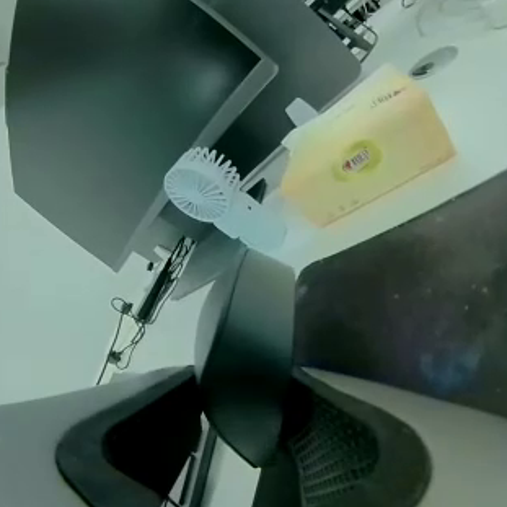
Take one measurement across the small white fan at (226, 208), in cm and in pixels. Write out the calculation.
Real size ≈ 12.3 cm
Edges: (180, 161), (268, 250)
Apparent size = √((268 − 180)² + (250 − 161)²) = 125 px
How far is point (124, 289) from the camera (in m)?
1.557
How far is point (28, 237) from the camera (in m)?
1.278
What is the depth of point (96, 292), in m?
1.436
